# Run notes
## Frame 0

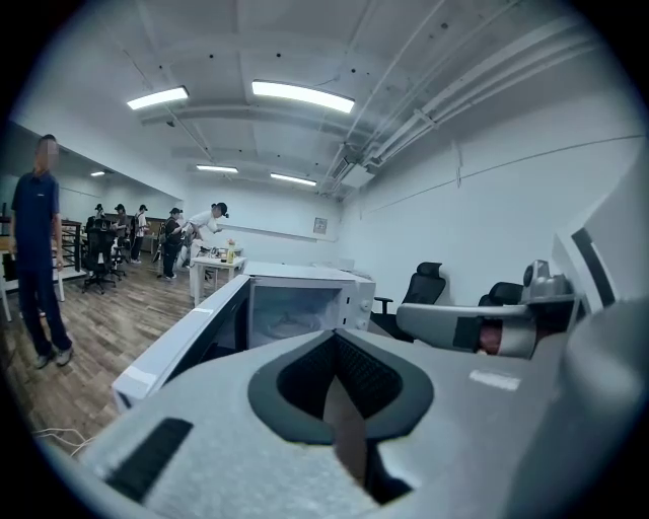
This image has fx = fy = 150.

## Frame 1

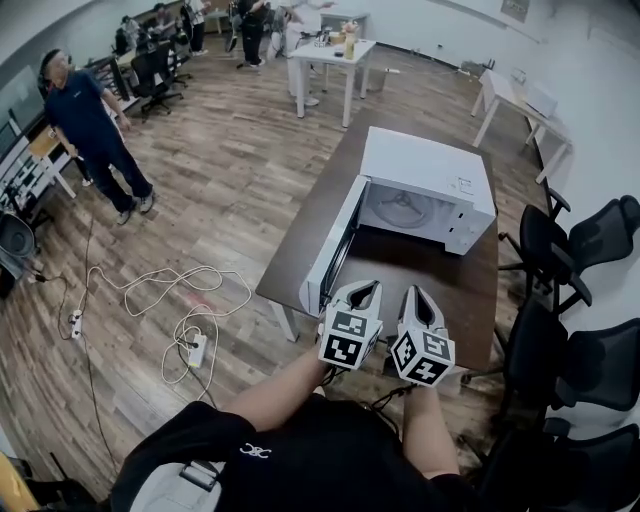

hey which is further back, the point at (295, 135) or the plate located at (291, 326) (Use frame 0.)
the point at (295, 135)

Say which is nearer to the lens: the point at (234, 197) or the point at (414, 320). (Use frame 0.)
the point at (414, 320)

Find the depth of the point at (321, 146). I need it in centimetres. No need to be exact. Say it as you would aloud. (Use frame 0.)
three hundred eleven centimetres

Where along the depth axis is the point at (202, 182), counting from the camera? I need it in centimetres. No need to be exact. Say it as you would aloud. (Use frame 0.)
three hundred ninety-two centimetres

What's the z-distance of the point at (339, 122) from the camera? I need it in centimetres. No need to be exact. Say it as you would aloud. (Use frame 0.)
two hundred thirty-two centimetres

